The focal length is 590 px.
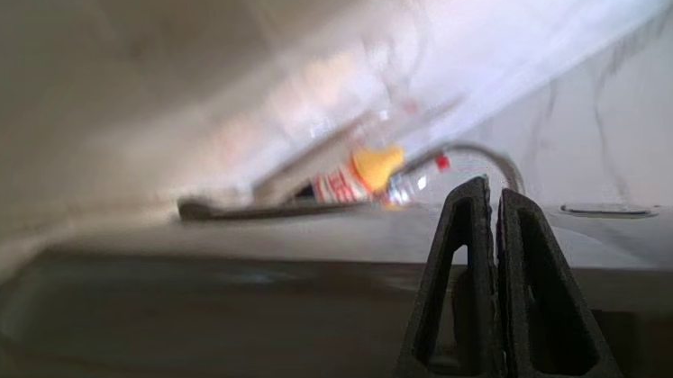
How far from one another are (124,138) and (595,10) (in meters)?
0.605

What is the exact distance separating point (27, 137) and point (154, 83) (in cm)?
7.9

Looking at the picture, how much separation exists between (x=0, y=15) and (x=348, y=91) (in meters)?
0.360

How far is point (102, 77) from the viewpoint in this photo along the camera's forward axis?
14.18 inches

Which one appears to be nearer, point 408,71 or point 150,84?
point 150,84

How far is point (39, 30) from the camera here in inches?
11.71

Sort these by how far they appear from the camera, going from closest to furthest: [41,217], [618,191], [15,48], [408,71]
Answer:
[15,48], [41,217], [408,71], [618,191]

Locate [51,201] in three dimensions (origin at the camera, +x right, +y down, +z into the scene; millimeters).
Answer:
(-213, 10, 482)

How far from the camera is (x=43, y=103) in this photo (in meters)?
0.354

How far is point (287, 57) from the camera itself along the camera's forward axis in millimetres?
456

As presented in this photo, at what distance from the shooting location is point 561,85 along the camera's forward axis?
102.0 centimetres

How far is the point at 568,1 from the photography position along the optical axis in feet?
2.149

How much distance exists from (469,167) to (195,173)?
59.4cm

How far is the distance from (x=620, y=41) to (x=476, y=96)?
317 millimetres

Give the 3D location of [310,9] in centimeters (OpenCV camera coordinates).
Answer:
(-1.5, -11.9, 40.4)

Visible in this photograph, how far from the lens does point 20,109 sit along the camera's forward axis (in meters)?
0.348

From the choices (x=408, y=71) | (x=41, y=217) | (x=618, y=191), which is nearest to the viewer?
(x=41, y=217)

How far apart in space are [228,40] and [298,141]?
0.941 feet

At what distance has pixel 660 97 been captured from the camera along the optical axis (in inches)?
37.36

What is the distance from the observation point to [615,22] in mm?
863

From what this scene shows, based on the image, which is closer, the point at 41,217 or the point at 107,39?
the point at 107,39

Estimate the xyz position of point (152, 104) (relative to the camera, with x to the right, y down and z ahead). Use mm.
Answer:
(-120, -55, 418)

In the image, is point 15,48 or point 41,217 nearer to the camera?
point 15,48
